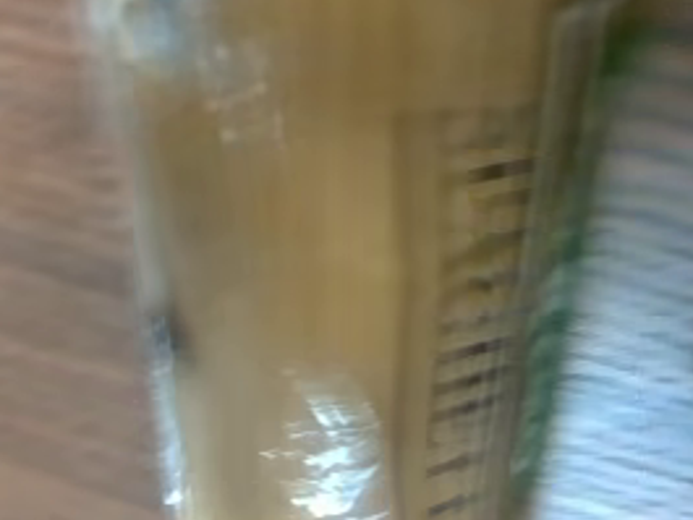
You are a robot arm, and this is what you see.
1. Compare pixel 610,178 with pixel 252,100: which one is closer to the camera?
pixel 252,100
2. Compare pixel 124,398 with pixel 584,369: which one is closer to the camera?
pixel 584,369
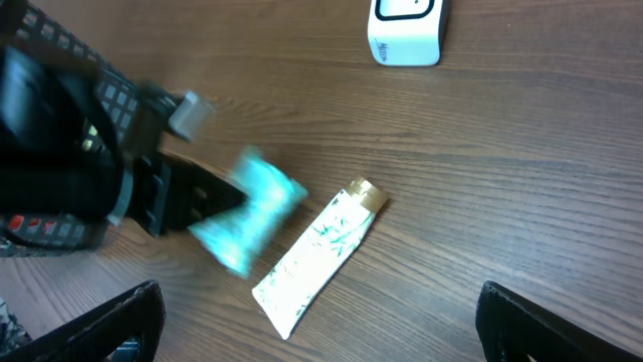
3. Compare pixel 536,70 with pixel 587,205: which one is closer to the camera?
pixel 587,205
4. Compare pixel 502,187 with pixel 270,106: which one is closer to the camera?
pixel 502,187
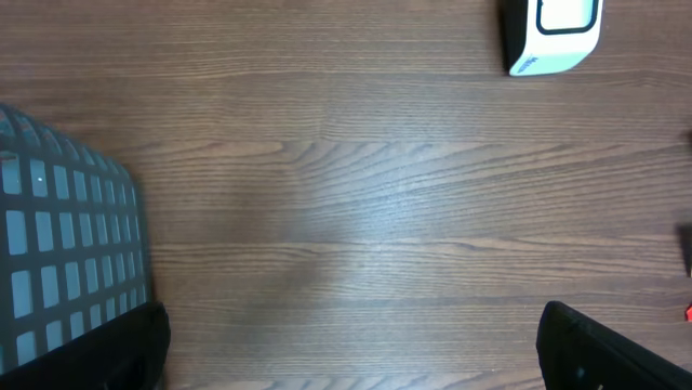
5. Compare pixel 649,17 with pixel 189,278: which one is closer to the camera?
pixel 189,278
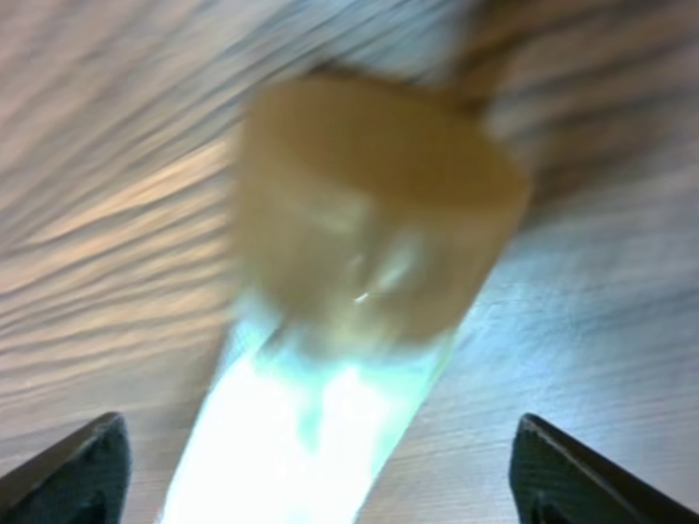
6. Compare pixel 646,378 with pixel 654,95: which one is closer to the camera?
pixel 654,95
